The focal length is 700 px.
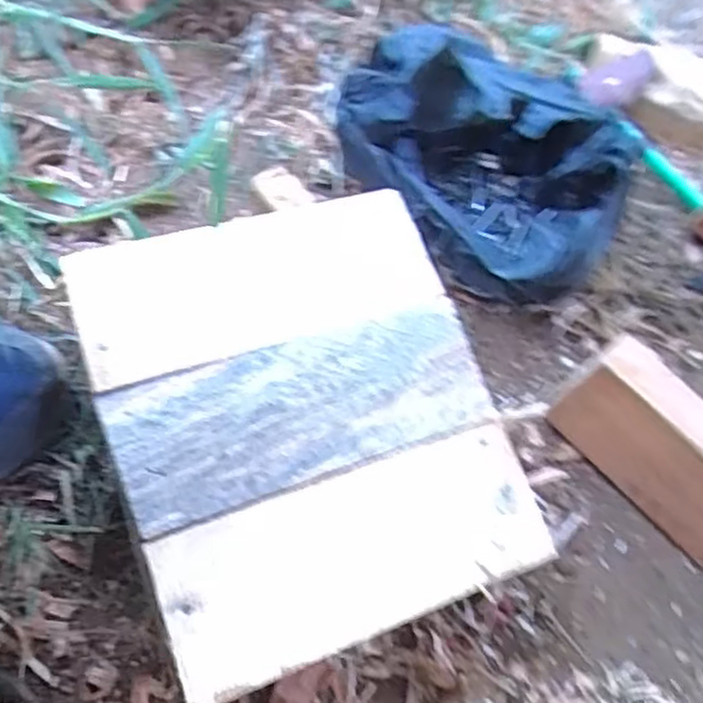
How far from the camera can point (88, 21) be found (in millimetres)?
587

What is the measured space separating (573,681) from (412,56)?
0.48 meters

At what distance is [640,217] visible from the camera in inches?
28.94

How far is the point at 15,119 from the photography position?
569mm

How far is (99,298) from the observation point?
0.43 meters

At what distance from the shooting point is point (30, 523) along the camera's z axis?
46.8 centimetres

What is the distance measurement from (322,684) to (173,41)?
0.52 m

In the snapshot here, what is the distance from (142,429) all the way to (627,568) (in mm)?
378

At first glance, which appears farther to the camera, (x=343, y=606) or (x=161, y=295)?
(x=161, y=295)

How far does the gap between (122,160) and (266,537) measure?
34.3 cm

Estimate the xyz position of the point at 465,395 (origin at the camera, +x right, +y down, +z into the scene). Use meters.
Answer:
(0.073, 0.028, 0.450)

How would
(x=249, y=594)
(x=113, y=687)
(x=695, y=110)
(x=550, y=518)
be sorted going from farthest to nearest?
1. (x=695, y=110)
2. (x=550, y=518)
3. (x=113, y=687)
4. (x=249, y=594)

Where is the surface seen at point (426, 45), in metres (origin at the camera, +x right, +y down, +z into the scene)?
(0.061, -0.249, 0.569)

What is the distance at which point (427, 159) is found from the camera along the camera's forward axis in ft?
2.10

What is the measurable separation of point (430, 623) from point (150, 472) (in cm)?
23.1

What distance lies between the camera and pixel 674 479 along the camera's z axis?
1.654ft

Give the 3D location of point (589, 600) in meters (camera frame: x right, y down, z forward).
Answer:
(0.177, 0.185, 0.522)

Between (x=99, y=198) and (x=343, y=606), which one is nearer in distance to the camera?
(x=343, y=606)

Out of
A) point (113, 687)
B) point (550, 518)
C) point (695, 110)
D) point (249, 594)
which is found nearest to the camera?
point (249, 594)

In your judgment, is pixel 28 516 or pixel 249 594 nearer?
pixel 249 594

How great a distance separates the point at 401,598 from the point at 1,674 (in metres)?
0.25

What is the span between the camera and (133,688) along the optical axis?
0.45 metres

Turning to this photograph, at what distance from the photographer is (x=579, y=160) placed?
0.57 meters
